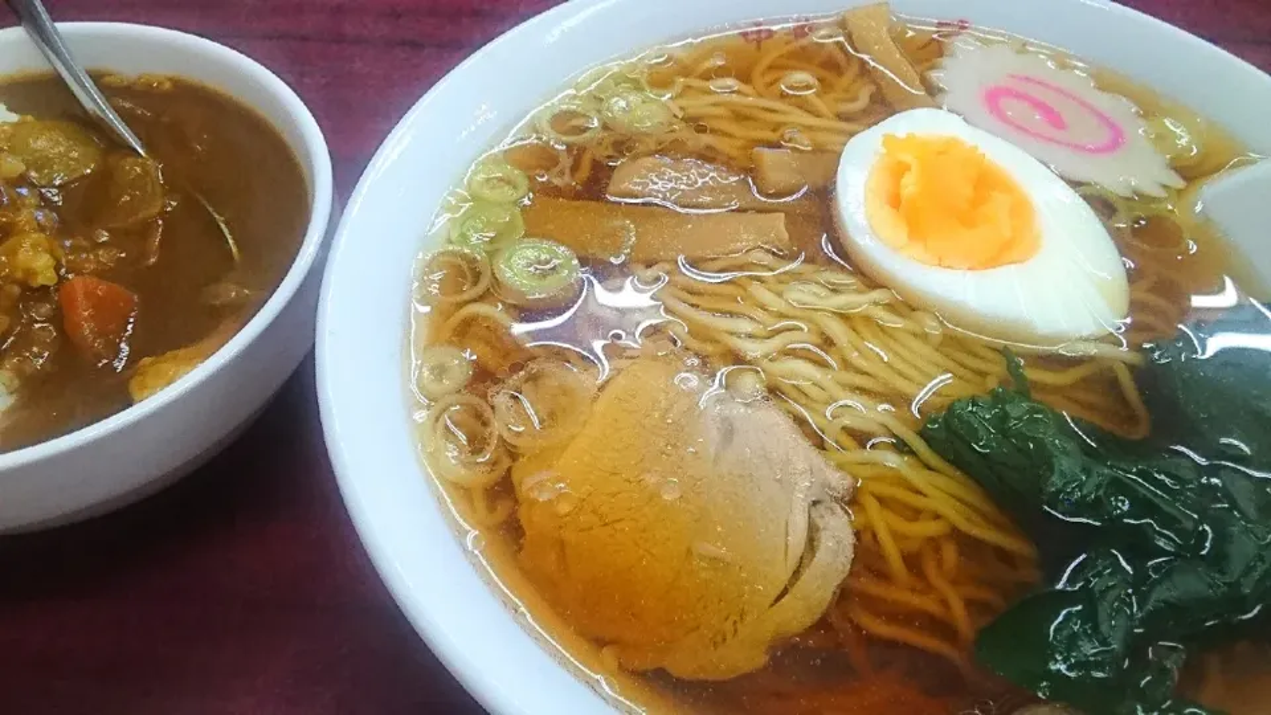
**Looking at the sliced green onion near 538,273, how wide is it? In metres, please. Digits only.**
0.016

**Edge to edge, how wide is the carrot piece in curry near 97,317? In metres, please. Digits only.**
0.013

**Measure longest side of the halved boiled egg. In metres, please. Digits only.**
0.060

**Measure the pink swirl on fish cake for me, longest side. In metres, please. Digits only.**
0.031

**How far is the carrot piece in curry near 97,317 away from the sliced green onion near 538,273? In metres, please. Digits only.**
0.077

